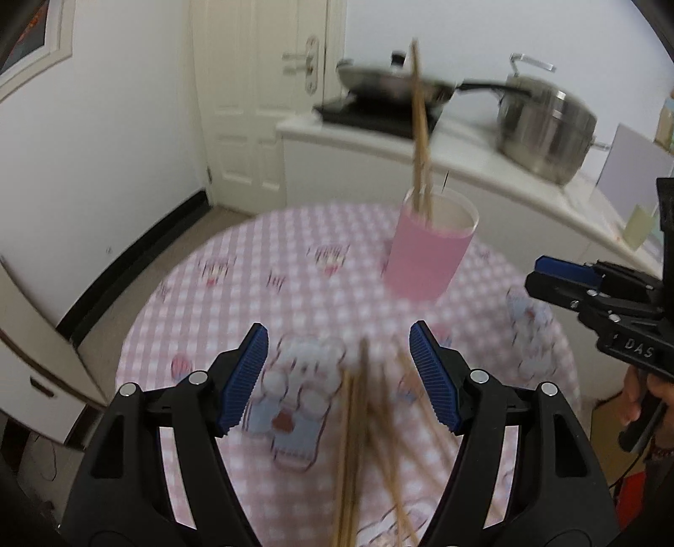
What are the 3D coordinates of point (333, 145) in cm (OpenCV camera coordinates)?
(-1.1, -24.4, 52.0)

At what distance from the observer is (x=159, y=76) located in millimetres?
891

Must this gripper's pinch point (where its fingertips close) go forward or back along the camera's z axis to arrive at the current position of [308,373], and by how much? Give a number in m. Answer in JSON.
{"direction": "forward", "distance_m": 0.100}

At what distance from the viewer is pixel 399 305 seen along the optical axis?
29.2 centimetres

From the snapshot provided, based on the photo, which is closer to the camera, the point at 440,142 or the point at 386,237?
the point at 386,237

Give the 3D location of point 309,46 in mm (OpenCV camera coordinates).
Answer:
(-115, -835, 763)

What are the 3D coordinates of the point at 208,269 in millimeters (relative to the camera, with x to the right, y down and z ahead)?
(-173, 14, 314)

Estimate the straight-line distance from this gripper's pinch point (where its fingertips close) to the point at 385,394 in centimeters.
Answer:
13.3

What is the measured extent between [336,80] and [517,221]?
82.1 cm

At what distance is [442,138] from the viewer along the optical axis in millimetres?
569

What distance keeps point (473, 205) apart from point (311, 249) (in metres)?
0.345

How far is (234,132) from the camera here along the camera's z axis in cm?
120.1

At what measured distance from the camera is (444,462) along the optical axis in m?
0.165

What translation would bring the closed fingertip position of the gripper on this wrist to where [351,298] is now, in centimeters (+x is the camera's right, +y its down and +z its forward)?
(1.4, 1.0, 16.6)

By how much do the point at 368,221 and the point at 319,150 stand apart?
24.7cm

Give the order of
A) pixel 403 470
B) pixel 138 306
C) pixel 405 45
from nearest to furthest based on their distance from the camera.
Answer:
1. pixel 403 470
2. pixel 405 45
3. pixel 138 306

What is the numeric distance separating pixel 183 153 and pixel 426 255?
164.5 cm

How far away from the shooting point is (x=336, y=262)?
336mm

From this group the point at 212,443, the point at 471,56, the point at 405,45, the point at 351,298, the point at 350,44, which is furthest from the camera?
the point at 350,44

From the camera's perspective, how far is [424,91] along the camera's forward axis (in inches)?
18.78

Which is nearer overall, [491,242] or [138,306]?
[491,242]

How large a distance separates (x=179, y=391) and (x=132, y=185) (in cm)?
155.5

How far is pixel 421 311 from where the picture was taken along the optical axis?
0.287m

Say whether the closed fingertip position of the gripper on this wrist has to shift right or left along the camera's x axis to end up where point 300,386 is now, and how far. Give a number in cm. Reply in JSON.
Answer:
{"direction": "left", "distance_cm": 3.6}

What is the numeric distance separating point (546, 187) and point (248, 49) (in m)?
1.256

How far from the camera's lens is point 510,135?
48.7 cm

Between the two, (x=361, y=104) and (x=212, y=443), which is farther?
(x=361, y=104)
